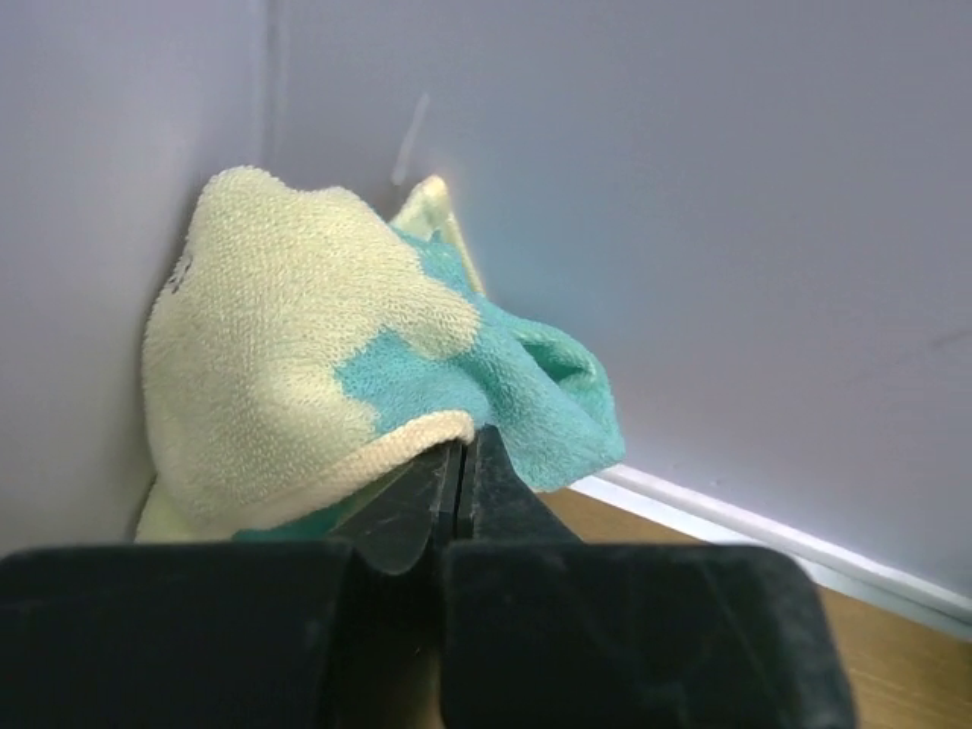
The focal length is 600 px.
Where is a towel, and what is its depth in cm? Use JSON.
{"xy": [325, 340], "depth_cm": 13.3}
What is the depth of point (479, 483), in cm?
10.3
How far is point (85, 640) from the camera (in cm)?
3.1
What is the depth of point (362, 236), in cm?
14.5
